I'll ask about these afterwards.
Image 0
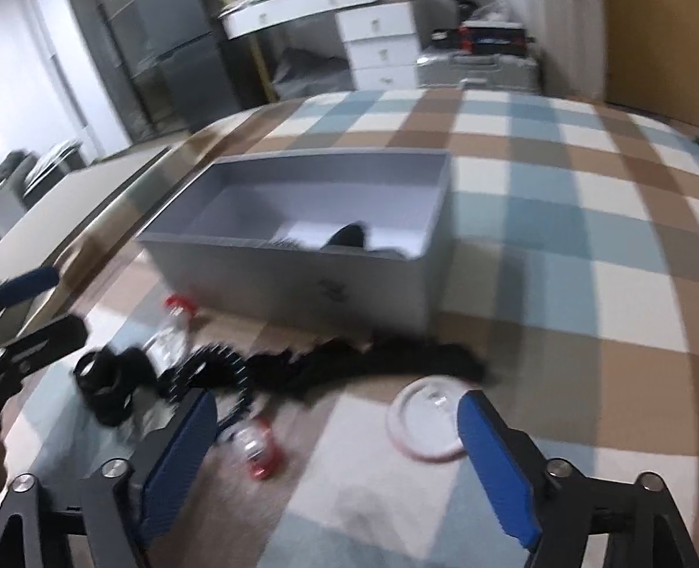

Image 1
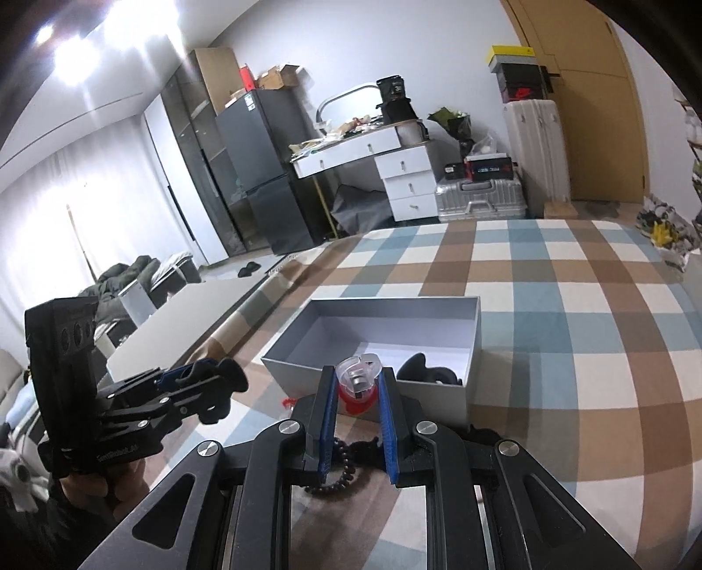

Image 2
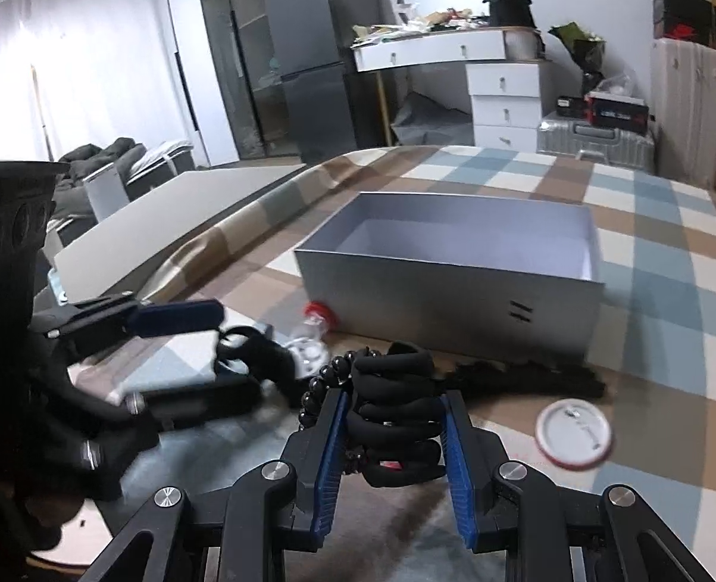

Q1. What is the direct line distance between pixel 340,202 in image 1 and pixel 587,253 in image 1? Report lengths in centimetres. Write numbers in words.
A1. One hundred ninety centimetres.

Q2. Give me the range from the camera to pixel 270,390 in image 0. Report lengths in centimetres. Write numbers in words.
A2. Eighteen centimetres.

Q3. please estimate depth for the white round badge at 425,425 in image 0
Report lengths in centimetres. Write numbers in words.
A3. Fifteen centimetres.

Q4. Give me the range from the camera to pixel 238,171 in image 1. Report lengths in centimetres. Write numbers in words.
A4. One hundred ninety-one centimetres.

